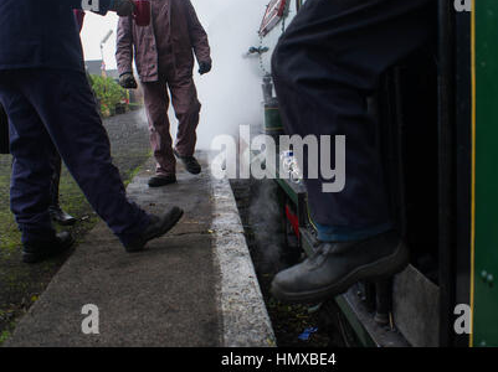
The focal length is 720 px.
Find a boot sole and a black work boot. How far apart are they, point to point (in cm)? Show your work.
Boot sole: pixel (349, 279), depth ≈ 146.6 cm
Black work boot: pixel (340, 268), depth ≈ 145.9 cm
Offset across the image ≈ 3.0 cm
Depth offset = 146.6 − 145.9 = 0.7 cm
Distance = √(offset across the image² + depth offset²) = √(3.0² + 0.7²) = 3.1 cm
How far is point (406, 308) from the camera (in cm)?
158.5
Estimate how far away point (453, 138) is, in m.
1.360
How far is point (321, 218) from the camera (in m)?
1.475
